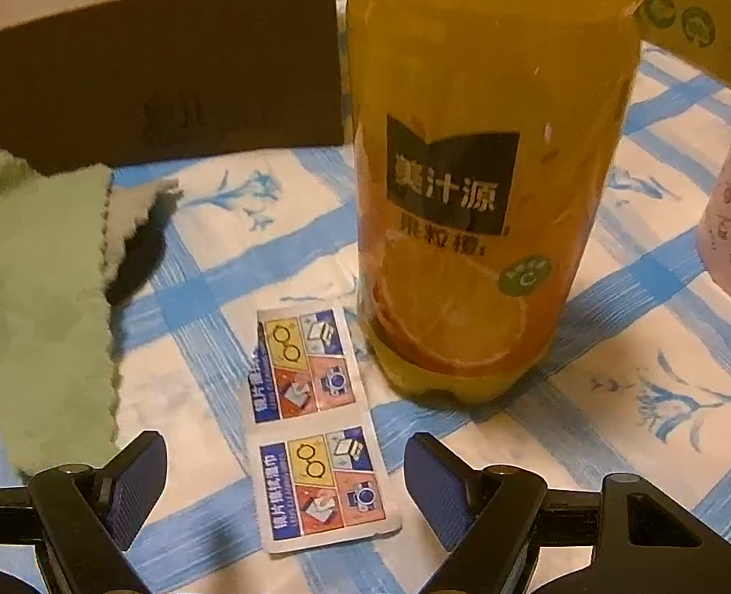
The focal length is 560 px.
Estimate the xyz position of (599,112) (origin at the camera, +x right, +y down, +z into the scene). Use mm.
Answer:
(61, -47, 130)

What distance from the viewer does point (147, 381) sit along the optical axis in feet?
0.75

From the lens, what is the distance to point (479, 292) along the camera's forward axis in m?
0.17

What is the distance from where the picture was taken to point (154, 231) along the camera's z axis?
0.30m

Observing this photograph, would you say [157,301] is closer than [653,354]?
No

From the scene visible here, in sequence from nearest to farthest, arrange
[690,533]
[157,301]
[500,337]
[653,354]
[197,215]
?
1. [690,533]
2. [500,337]
3. [653,354]
4. [157,301]
5. [197,215]

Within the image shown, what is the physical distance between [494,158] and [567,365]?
0.13 m

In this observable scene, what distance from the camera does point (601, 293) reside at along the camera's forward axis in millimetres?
264

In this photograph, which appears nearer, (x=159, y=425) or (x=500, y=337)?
(x=500, y=337)

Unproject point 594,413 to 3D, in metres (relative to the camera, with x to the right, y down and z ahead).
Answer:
(0.098, 0.048, 0.219)

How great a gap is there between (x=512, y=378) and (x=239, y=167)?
0.21 metres

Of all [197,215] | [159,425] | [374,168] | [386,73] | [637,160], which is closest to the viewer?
[386,73]

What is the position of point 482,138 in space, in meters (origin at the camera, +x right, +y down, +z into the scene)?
(0.029, -0.039, 0.131)

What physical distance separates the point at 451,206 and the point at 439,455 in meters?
0.07

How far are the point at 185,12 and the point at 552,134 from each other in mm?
231

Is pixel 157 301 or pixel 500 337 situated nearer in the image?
pixel 500 337

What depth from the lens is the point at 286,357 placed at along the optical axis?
0.24 m

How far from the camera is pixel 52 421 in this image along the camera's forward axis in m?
0.20

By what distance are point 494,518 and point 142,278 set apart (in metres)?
0.23

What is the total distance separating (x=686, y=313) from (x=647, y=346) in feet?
0.12

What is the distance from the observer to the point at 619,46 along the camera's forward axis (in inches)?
4.63

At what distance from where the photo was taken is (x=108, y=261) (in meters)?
0.25

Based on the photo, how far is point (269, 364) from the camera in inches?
9.26
